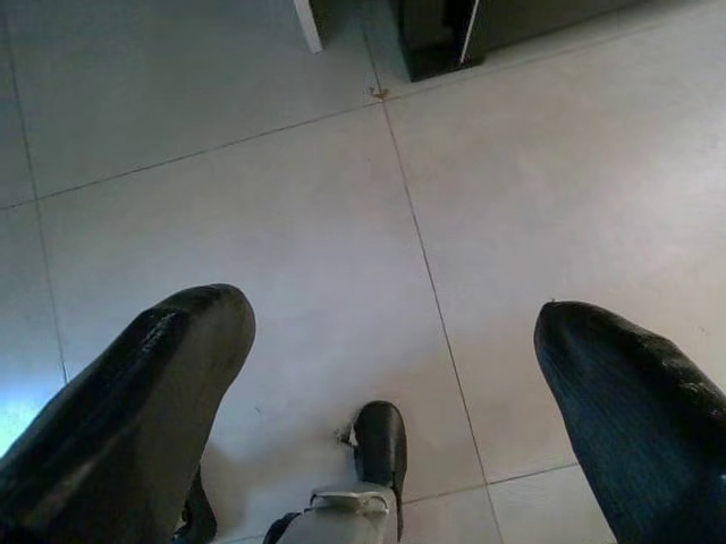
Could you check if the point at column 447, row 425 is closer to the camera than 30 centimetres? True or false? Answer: False.
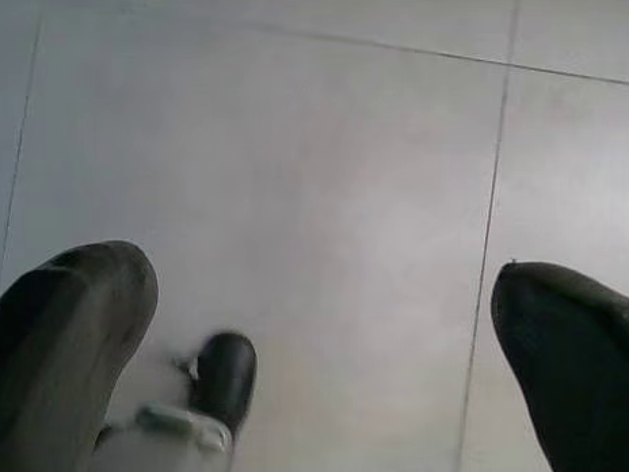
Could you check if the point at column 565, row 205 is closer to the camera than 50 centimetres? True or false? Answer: False.
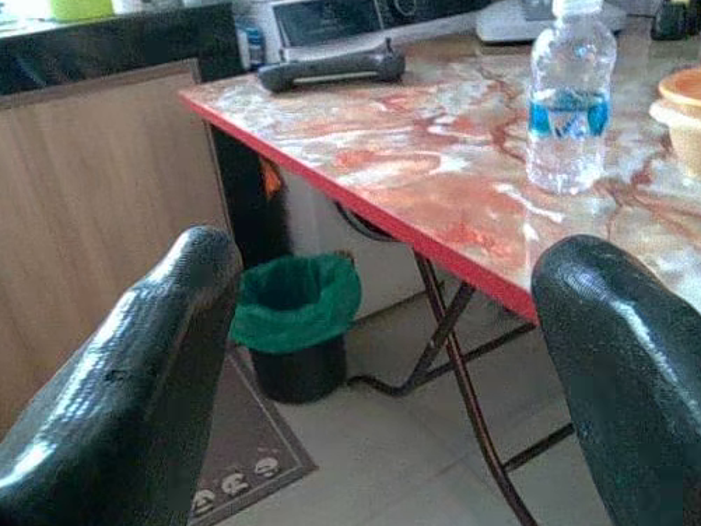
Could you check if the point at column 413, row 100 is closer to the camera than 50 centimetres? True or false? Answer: False.
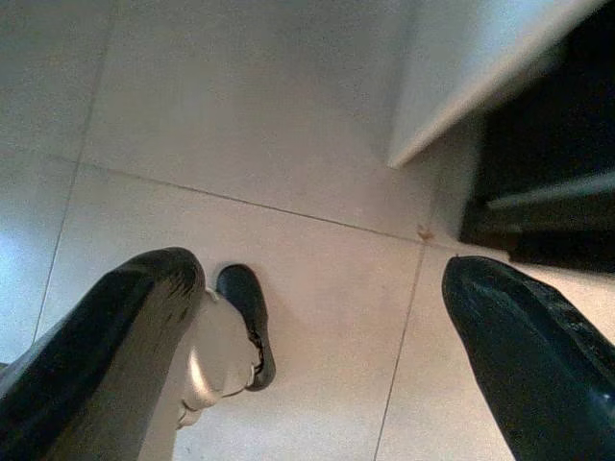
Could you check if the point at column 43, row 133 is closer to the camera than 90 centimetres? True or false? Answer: True.
